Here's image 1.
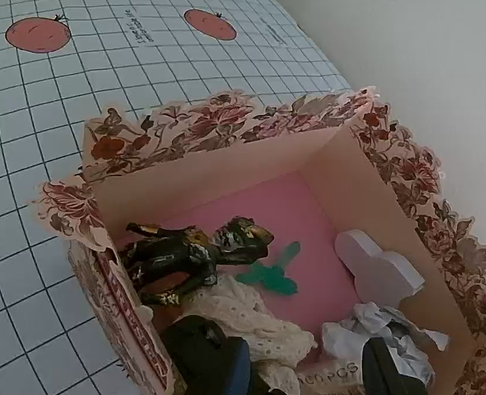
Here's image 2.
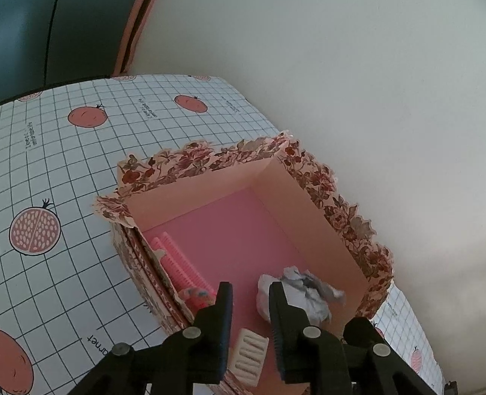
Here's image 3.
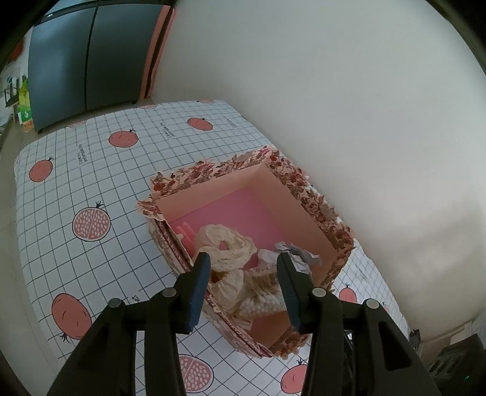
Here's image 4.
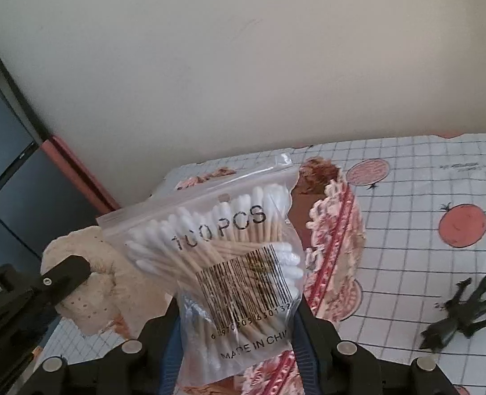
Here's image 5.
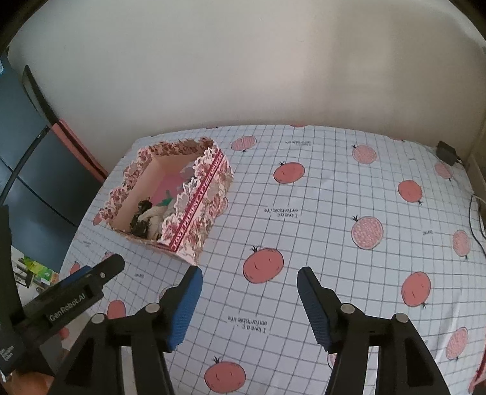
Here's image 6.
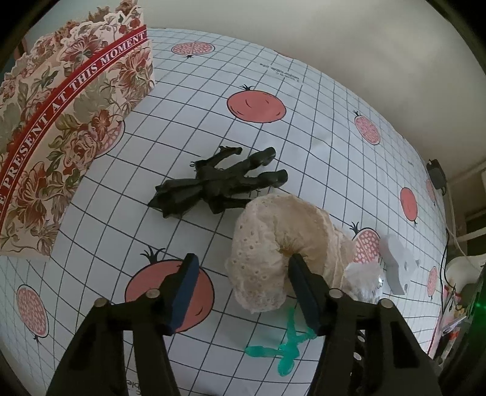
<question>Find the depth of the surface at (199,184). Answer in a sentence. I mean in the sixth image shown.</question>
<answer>Looking through the camera, the surface at (199,184) is about 13.1 centimetres away.</answer>
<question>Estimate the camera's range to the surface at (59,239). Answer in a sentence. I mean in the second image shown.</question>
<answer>Relative to the camera, the surface at (59,239) sits at a depth of 19.1 centimetres.</answer>
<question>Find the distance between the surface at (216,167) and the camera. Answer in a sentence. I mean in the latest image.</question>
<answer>Measured from the camera, the surface at (216,167) is 16.4 centimetres away.</answer>
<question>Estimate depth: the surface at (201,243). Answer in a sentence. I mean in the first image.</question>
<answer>The camera is separated from the surface at (201,243) by 19.8 centimetres.</answer>
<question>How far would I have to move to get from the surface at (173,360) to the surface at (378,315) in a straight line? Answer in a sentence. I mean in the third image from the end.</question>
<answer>A string stretched from the surface at (173,360) to the surface at (378,315) would measure 26.3 centimetres.</answer>
